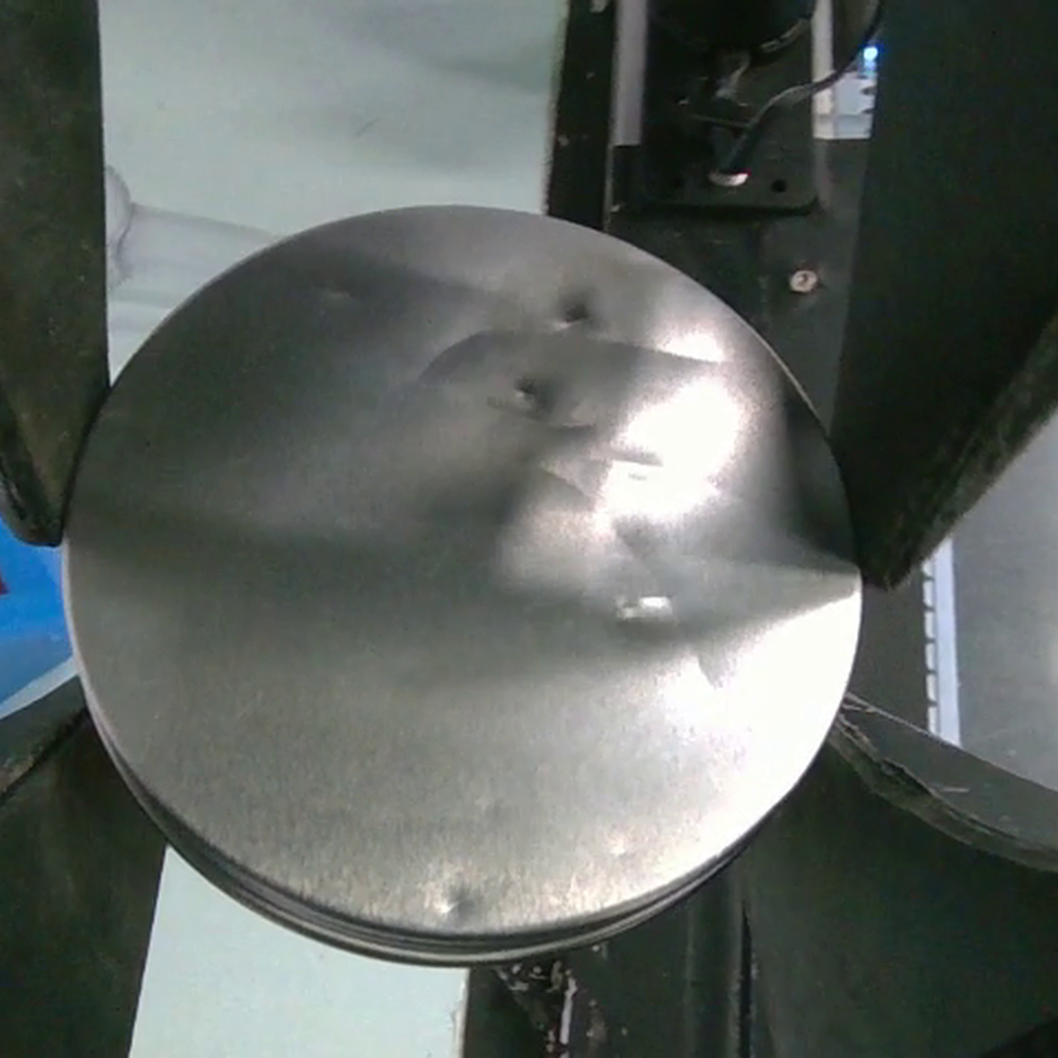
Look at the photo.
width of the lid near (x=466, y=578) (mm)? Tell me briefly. The lid near (x=466, y=578) measures 77 mm across.
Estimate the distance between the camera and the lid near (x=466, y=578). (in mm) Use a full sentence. Looking through the camera, the lid near (x=466, y=578) is about 93 mm away.
